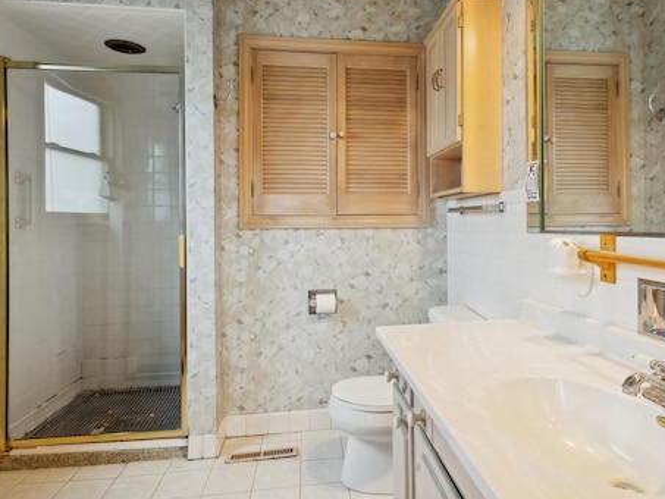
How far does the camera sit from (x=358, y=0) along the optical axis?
7.34 ft

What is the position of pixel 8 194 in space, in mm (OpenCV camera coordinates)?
(-1661, -294, 2202)

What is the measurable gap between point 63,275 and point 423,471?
2.54 meters

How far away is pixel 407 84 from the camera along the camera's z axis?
230 centimetres

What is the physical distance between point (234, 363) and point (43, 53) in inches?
85.1

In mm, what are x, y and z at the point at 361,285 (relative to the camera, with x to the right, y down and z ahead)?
(182, 205, 2379)

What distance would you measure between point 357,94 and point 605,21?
139 cm

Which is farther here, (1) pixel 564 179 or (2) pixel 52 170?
(2) pixel 52 170

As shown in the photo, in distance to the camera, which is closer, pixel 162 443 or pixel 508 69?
pixel 508 69

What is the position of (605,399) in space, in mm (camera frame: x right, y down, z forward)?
(578, 316, 824)

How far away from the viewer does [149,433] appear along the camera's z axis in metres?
2.24

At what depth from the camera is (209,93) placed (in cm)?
205

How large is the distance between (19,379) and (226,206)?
1.42m

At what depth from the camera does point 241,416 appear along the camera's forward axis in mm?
2368

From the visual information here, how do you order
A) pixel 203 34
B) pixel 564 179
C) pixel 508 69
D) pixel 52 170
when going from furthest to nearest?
pixel 52 170 → pixel 203 34 → pixel 508 69 → pixel 564 179

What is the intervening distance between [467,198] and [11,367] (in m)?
2.52

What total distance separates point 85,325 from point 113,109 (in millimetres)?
1381

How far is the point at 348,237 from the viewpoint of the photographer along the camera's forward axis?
2353 mm

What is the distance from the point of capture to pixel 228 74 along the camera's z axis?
2.22 metres

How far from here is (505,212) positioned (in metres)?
1.63

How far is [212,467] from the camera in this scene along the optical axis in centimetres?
210

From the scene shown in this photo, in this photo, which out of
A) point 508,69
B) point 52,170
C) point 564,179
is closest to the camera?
point 564,179
